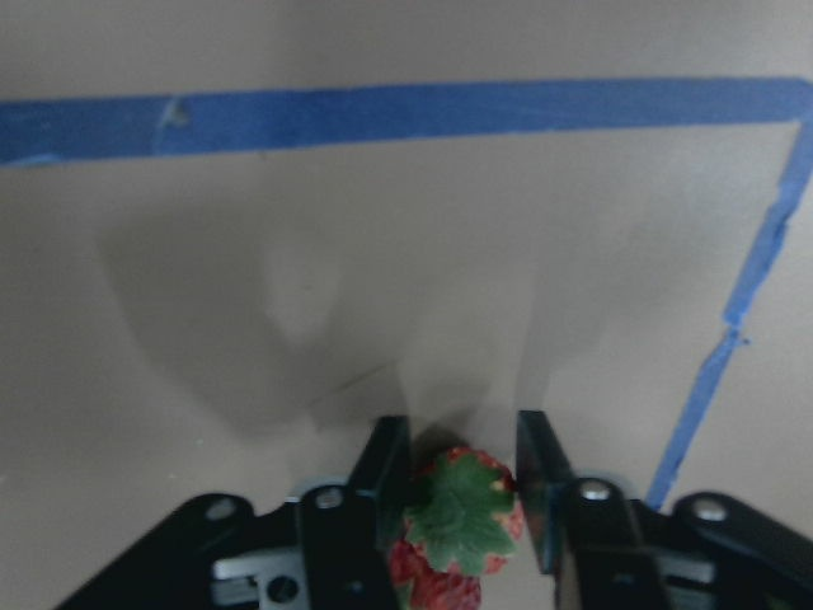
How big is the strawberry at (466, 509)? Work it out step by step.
Real size ≈ 2.9 cm
Edge pixels: (449, 572), (483, 453)
Size in the image = √((483 - 449)² + (572 - 453)²) = 124 px
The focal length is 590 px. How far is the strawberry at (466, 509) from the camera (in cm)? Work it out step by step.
Distance from the camera = focal length × real size / size in the image = 590 × 2.9 / 124 = 13.8 cm
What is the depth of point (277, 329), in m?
0.122
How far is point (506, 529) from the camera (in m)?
0.141
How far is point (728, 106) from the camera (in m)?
0.125
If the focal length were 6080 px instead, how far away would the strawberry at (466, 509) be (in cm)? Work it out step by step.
Distance from the camera = focal length × real size / size in the image = 6080 × 2.9 / 124 = 142.2 cm
